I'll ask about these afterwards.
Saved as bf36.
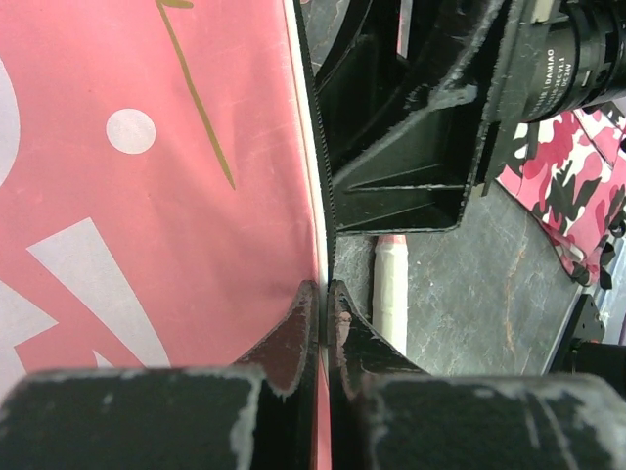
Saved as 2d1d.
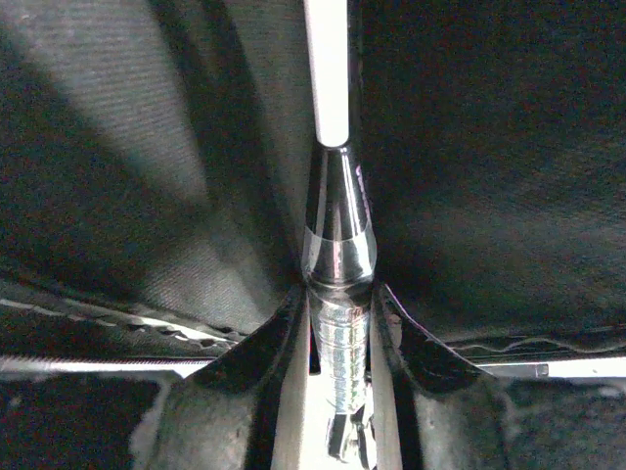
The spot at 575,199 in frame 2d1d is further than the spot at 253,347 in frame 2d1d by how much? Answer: ~2.7 centimetres
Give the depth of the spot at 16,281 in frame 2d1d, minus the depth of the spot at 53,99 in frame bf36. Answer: -5.2 centimetres
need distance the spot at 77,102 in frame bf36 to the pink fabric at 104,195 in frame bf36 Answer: ~3.3 centimetres
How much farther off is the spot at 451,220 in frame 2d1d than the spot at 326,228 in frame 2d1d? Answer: ~2.2 centimetres
